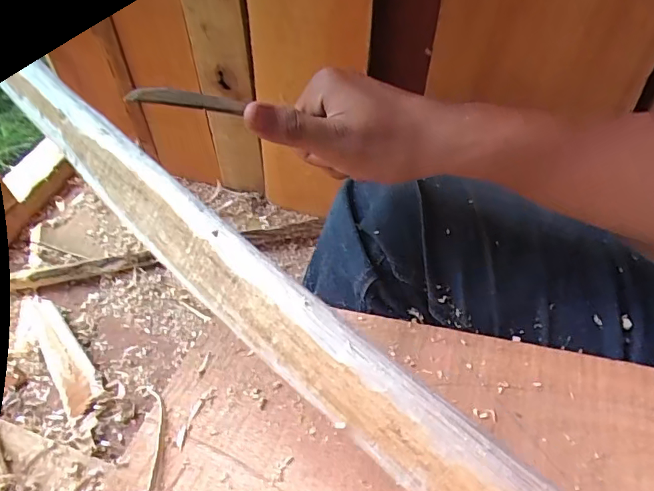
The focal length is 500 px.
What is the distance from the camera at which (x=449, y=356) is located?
0.314 metres

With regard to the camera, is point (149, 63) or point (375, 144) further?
point (149, 63)

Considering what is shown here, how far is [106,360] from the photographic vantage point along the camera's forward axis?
511 millimetres

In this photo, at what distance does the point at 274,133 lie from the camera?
0.259m

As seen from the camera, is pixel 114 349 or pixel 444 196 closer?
pixel 444 196

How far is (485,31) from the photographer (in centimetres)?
39.5

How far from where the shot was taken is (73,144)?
0.257 metres

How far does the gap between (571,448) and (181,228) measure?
0.226m

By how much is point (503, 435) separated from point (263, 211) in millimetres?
418

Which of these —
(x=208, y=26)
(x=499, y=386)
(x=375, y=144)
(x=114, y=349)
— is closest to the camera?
(x=375, y=144)

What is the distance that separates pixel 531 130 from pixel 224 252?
173 mm

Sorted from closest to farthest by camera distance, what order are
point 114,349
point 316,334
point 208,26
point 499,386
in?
point 316,334, point 499,386, point 208,26, point 114,349

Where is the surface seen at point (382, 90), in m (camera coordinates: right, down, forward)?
(0.031, -0.085, 0.278)

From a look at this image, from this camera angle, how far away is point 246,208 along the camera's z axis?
0.627 m

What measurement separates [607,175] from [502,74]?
173 mm

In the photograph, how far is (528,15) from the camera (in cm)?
37.8

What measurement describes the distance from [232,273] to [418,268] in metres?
0.182

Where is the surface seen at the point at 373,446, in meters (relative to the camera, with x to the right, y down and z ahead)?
(0.016, 0.071, 0.178)

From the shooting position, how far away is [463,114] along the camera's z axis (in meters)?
0.272

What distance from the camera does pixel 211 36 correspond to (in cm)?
47.1

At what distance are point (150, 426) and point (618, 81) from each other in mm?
414

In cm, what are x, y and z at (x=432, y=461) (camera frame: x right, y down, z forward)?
(3.5, 7.2, 16.8)

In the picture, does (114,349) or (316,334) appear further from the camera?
(114,349)
